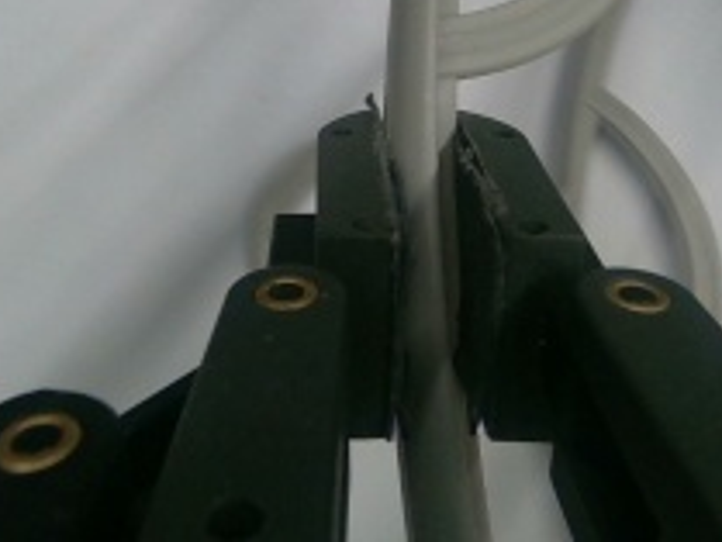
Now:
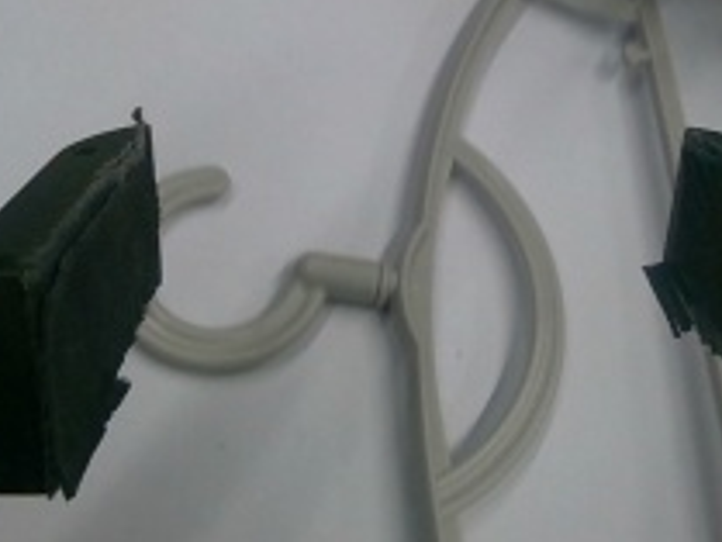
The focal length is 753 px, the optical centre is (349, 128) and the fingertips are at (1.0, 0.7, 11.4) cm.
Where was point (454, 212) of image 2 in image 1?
[599, 169]
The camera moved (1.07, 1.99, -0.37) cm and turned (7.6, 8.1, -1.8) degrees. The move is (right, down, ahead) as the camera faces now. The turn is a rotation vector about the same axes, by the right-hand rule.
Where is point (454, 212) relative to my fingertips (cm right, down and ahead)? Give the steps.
In image 1: (599, 169)
Lens distortion: small
With the camera's turn undone = (599, 169) rotated by (-7.6, -8.1, 1.8) degrees = (485, 273)
Disparity in y = 273 - 212 = 61 px
Pixels from centre = 273 - 128 = 145 px
Depth = (focal length × move down - pixels from centre × move ahead) / disparity = (753 × 1.99 - 145 × (-0.37)) / 61 = (1498.47 - (-53.65)) / 61 = 1552.12 / 61 = 25.4 cm
Right of the camera = (x - centre x) × depth / focal length = (454 - 349) × 25.4 / 753 = 3.5 cm
Down from the camera = (y - centre y) × depth / focal length = (212 - 128) × 25.4 / 753 = 2.8 cm
From the fingertips = (right, down, depth) - fingertips = (3.5, 2.8, 25.4) - (1.0, 0.7, 11.4) = (2.5, 2.1, 14.0) cm
Is that point where the fingertips would close? no
